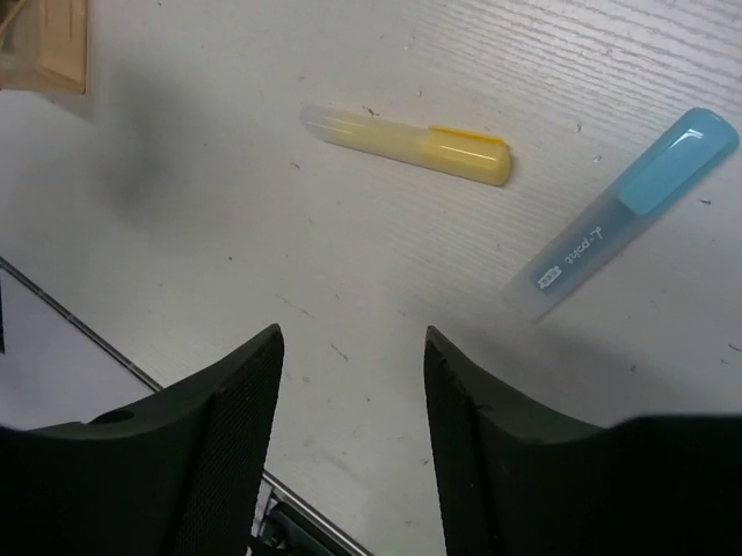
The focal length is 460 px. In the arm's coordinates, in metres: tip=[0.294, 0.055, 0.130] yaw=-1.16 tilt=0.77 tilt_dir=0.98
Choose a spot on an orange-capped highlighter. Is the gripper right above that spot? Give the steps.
Orange-capped highlighter: pixel (475, 156)
Where the gripper would land: (460, 266)
Offset right in the image ≈ 0.009 m
Offset up in the image ≈ 0.059 m
Image right, in the arm's axes = (cos(yaw), sin(yaw)) = (cos(-1.16), sin(-1.16)) = (0.399, -0.917)
Image up, in the arm's axes = (-sin(yaw), cos(yaw)) = (0.917, 0.399)
Move = offset right × image right + offset up × image up = 0.009 × (0.399, -0.917) + 0.059 × (0.917, 0.399) = (0.058, 0.015) m
Target = tip + move = (0.294, 0.055) + (0.058, 0.015) = (0.352, 0.070) m
Length of the move = √(0.058² + 0.015²) = 0.060 m
Lined up (within 0.02 m)? 0.060 ≥ 0.02, so no
